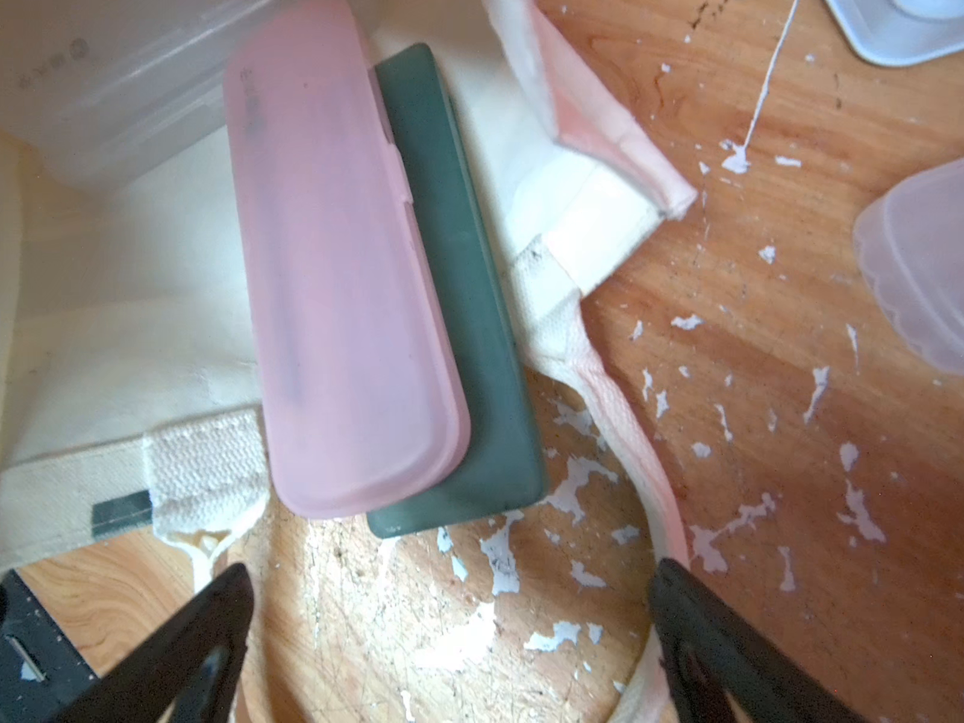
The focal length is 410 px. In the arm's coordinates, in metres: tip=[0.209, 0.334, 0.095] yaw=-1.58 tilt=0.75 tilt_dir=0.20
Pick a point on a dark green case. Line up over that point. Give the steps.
Dark green case: at (496, 480)
Spot straight below the gripper: (491, 534)
Offset right in the picture ≈ 0.006 m
Offset up in the picture ≈ 0.021 m
Picture right, in the arm's axes = (cos(yaw), sin(yaw)) = (cos(-1.58), sin(-1.58)) = (-0.009, -1.000)
Picture up, in the arm's axes = (-sin(yaw), cos(yaw)) = (1.000, -0.009)
Move = offset right · picture right + offset up · picture up = 0.006 · (-0.009, -1.000) + 0.021 · (1.000, -0.009) = (0.021, -0.006) m
New position = tip + move = (0.209, 0.334) + (0.021, -0.006) = (0.230, 0.328) m
Length of the move = √(0.021² + (-0.006)²) = 0.022 m
Lined up to begin with (within 0.02 m)? 0.022 ≥ 0.02, so no
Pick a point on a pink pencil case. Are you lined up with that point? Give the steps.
Pink pencil case: at (367, 423)
Spot straight below the gripper: (491, 534)
Offset right in the picture ≈ -0.035 m
Offset up in the picture ≈ 0.039 m
Picture right, in the arm's axes = (cos(yaw), sin(yaw)) = (cos(-1.58), sin(-1.58)) = (-0.009, -1.000)
Picture up, in the arm's axes = (-sin(yaw), cos(yaw)) = (1.000, -0.009)
Move = offset right · picture right + offset up · picture up = -0.035 · (-0.009, -1.000) + 0.039 · (1.000, -0.009) = (0.039, 0.035) m
New position = tip + move = (0.209, 0.334) + (0.039, 0.035) = (0.248, 0.369) m
Length of the move = √(0.039² + 0.035²) = 0.052 m
Lined up (within 0.02 m)? 0.052 ≥ 0.02, so no
